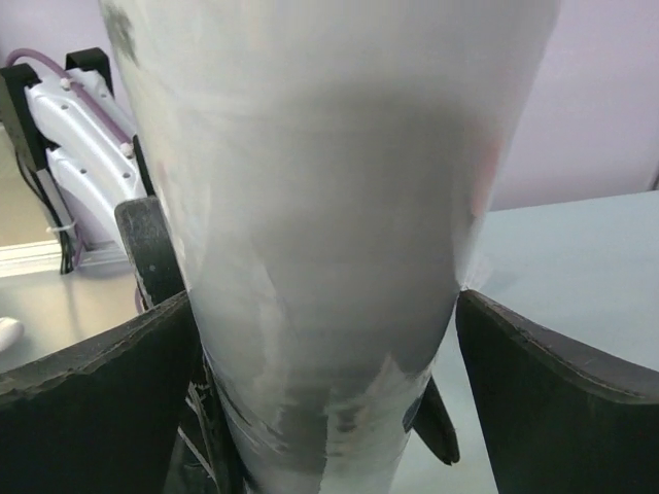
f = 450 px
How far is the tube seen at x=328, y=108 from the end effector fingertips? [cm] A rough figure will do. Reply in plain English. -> Distance is 10 cm.
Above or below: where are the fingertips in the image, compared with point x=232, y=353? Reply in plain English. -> The fingertips appear above point x=232, y=353 in the image.
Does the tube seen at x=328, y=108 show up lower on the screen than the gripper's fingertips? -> No.
